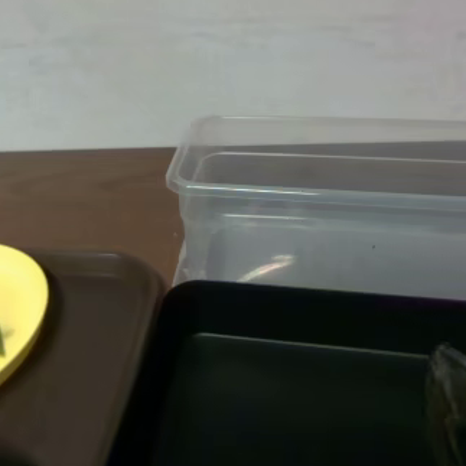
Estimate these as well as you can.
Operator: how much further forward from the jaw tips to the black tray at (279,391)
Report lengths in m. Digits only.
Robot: 0.141
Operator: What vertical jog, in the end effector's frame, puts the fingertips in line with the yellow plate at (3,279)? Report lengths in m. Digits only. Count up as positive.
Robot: -0.133
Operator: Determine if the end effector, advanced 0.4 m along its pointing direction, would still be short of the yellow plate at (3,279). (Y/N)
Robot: N.
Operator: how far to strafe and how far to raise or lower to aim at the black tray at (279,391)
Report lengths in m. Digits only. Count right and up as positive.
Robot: (0.055, -0.143)
